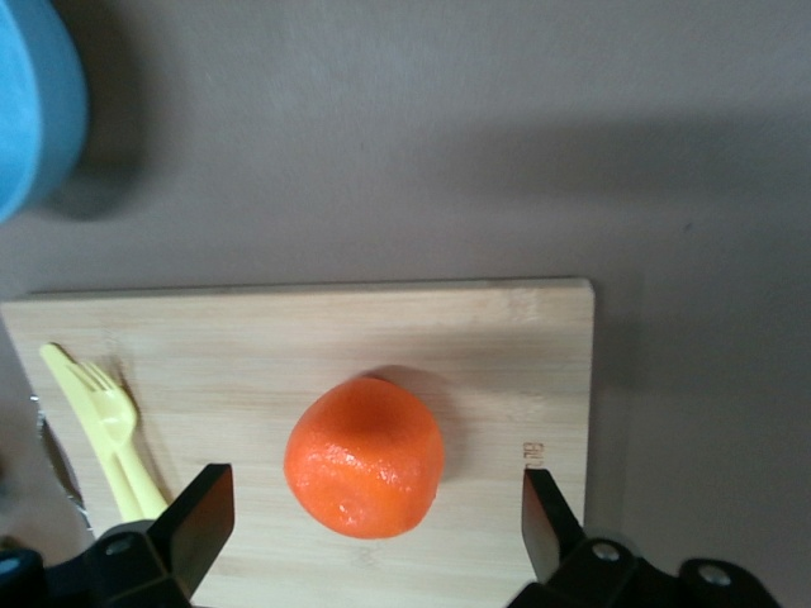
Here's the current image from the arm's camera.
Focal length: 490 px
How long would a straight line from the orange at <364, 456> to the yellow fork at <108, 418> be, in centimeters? Roughly 18.1cm.
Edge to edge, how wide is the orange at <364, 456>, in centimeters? Roughly 7.2cm.
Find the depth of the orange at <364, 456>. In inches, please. Roughly 8.2in.
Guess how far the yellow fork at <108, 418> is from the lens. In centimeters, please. Roughly 29.1cm.
